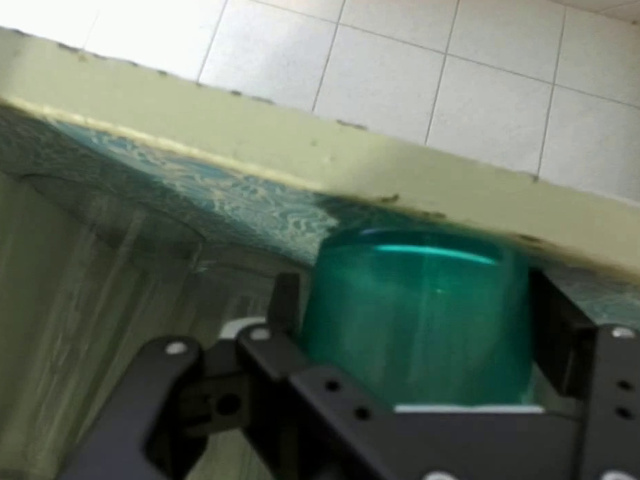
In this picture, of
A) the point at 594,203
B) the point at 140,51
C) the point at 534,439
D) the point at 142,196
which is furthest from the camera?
the point at 140,51

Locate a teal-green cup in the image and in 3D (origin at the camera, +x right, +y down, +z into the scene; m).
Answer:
(418,329), at (0.024, 0.021, 0.121)

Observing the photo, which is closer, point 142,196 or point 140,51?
point 142,196

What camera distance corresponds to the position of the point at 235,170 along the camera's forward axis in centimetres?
13.9

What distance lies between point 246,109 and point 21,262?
0.16 meters

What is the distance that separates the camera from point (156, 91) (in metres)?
0.14

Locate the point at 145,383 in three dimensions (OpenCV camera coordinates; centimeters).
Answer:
(-3.5, 2.9, 10.0)

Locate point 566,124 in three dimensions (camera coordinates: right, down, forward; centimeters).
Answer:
(23.5, -11.0, 48.3)

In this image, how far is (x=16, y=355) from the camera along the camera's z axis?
230 millimetres

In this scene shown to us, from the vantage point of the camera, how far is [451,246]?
0.13m

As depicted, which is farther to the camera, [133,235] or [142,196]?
[133,235]

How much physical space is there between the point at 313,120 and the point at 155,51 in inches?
14.95

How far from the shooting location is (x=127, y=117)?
0.14 meters

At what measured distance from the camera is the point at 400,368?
118mm

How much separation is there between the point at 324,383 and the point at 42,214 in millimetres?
206

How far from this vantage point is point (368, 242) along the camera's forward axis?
0.13 meters

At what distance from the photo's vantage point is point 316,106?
1.516 ft
